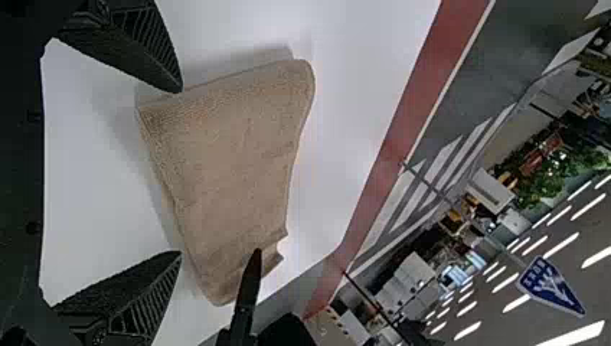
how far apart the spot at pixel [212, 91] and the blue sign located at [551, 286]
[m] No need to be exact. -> 3.4 metres
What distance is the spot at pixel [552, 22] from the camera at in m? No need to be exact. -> 3.8 metres
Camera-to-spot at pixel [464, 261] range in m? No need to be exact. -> 9.5 metres
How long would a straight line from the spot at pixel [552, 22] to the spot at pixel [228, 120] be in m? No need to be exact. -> 5.0 metres
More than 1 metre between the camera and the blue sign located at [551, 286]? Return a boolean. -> true
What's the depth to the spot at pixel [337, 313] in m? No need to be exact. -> 6.9 metres
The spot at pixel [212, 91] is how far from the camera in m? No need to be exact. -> 0.3 metres
